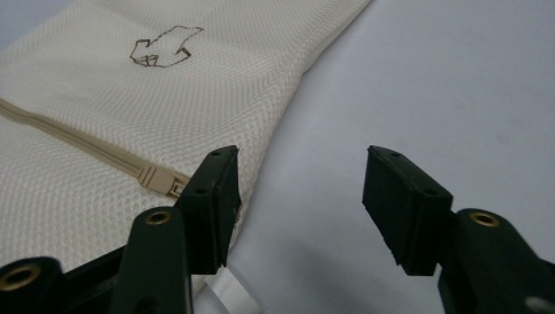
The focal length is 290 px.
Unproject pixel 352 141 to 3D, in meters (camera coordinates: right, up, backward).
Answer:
(0.049, 0.009, -0.183)

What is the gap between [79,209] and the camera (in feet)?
0.512

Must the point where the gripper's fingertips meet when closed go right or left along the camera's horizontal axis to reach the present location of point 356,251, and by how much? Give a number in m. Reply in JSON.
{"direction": "right", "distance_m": 0.031}

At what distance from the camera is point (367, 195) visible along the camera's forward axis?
4.16 inches

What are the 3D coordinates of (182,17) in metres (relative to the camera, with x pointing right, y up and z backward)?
(-0.096, 0.141, -0.287)

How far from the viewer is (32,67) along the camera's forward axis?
256mm

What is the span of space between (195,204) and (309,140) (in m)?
0.122

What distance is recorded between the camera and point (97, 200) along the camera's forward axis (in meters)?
0.159

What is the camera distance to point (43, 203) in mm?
162

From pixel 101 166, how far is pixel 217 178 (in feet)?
0.427

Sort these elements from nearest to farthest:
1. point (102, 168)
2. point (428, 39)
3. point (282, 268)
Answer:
point (282, 268), point (102, 168), point (428, 39)

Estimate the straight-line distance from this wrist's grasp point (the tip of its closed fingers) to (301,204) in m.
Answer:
0.050

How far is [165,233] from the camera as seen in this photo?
63 millimetres

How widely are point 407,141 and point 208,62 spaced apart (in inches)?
6.60

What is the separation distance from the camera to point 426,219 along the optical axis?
0.073 metres

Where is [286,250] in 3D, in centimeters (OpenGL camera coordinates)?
(0.5, -4.7, -14.3)

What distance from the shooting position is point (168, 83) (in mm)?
227

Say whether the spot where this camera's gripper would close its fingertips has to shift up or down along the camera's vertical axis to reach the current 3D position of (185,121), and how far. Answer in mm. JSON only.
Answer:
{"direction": "up", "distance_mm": 31}

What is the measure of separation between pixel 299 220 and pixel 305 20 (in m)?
0.198

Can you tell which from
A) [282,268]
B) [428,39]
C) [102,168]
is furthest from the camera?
[428,39]

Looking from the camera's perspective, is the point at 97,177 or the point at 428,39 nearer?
the point at 97,177

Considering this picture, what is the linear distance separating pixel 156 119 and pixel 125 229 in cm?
8.3

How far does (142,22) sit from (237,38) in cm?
11.0

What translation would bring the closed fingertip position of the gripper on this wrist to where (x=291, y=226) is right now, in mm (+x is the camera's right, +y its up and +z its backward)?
(-1, -31, -39)

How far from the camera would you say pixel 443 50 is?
0.774 feet

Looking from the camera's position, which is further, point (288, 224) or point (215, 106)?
point (215, 106)
